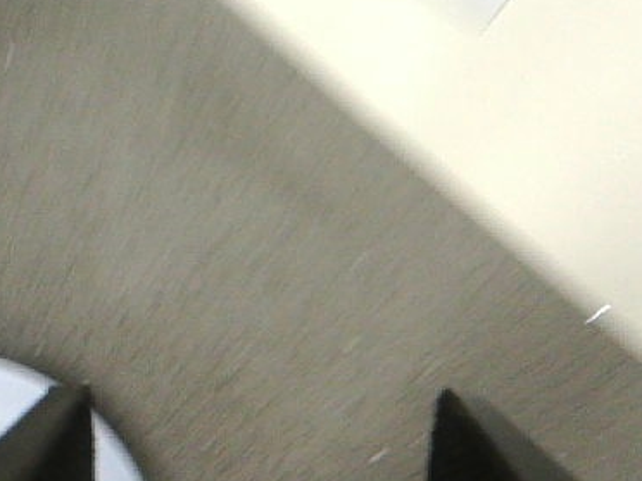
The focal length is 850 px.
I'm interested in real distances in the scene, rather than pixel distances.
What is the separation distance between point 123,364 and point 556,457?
0.777 feet

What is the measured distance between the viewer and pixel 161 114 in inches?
19.94

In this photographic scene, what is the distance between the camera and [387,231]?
1.677ft

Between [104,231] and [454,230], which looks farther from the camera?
[454,230]

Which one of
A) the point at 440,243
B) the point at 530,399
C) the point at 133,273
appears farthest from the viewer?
the point at 440,243

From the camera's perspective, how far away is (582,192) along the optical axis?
1.570 feet

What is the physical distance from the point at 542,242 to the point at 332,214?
125 millimetres

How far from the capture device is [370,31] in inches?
19.82

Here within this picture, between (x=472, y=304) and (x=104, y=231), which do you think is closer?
(x=104, y=231)

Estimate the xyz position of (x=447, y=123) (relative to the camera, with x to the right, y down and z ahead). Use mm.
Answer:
(74, -69, 506)

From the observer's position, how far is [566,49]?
0.435 meters

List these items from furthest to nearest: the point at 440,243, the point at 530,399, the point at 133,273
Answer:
the point at 440,243, the point at 530,399, the point at 133,273

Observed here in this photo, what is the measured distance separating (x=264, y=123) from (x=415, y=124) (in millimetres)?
91

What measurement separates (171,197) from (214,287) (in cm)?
6.0

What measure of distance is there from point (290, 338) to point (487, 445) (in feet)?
1.185

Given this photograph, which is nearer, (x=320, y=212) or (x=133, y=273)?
(x=133, y=273)

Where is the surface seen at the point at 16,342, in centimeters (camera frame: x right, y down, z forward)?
(-14.8, 5.0, 41.0)

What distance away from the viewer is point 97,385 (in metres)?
0.412

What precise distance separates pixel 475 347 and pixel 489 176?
10.1 cm

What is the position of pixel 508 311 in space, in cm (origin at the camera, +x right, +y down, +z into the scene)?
(11.0, 4.1, 50.9)

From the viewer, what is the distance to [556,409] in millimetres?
487

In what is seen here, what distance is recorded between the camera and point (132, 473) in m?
0.372

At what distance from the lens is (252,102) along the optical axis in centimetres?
53.0
